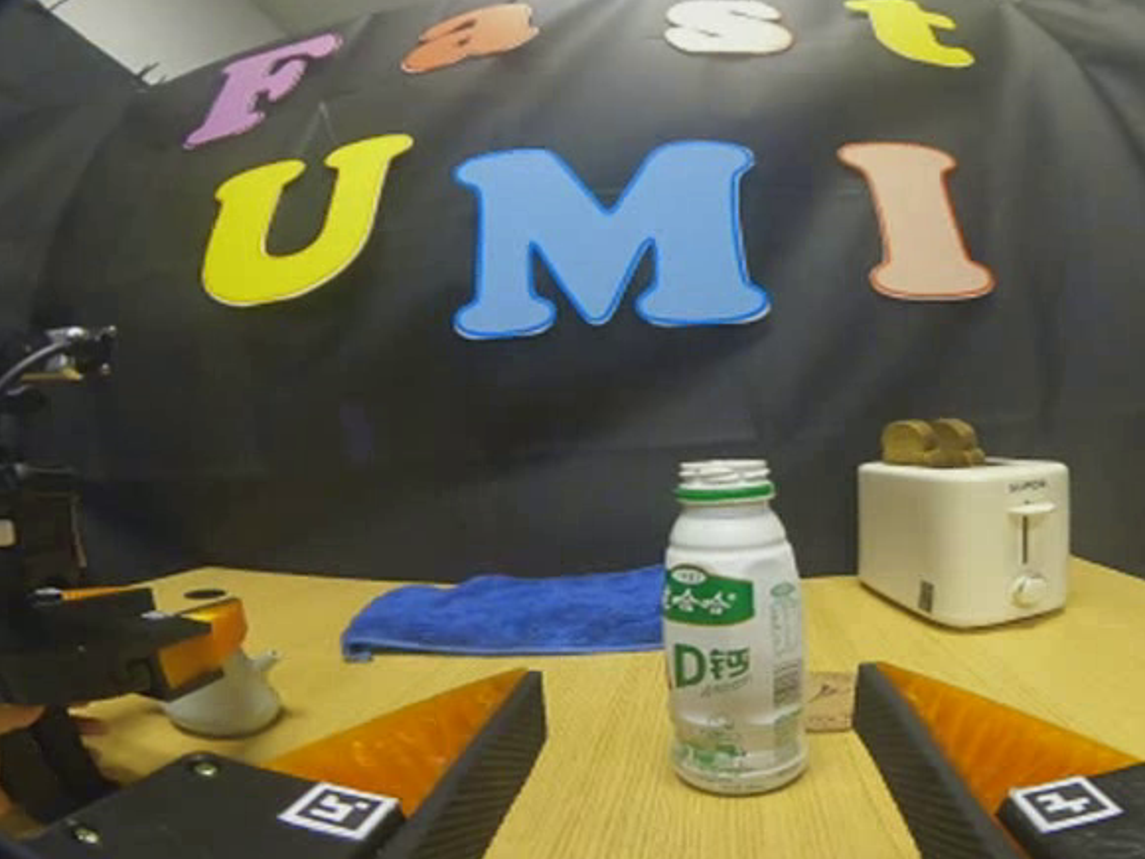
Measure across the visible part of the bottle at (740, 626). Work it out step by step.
Actual size ≈ 5.9 cm
Endpoints: (662, 631), (804, 623)
Size in pixels = √((804 - 662)² + (631 - 623)²) = 142 px
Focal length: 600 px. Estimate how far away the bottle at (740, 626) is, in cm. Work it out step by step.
Distance = focal length · actual size / size in pixels = 600 · 5.9 / 142 = 24.9 cm
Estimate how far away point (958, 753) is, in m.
0.10
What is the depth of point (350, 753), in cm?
9.5
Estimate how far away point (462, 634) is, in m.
0.46
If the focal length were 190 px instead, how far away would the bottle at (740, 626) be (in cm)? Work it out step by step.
Distance = focal length · actual size / size in pixels = 190 · 5.9 / 142 = 7.9 cm
